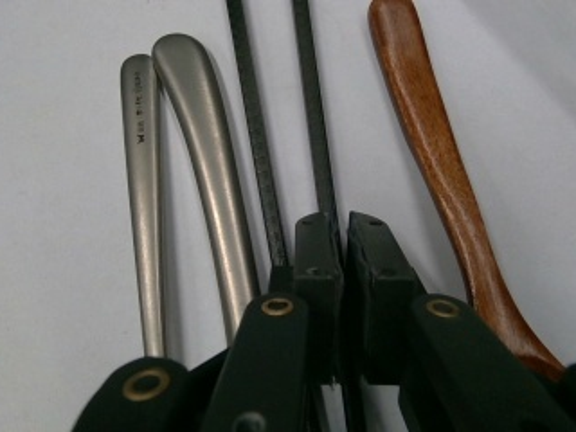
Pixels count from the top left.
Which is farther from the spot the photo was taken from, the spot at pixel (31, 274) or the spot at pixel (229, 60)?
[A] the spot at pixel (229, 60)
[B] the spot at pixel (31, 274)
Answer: A
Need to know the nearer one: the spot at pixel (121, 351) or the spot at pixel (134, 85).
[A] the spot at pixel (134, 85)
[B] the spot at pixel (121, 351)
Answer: B
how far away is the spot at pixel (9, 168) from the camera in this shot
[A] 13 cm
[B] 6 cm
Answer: A
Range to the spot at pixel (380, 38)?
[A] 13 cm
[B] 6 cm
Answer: A
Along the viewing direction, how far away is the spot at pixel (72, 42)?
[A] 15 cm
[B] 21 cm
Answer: A
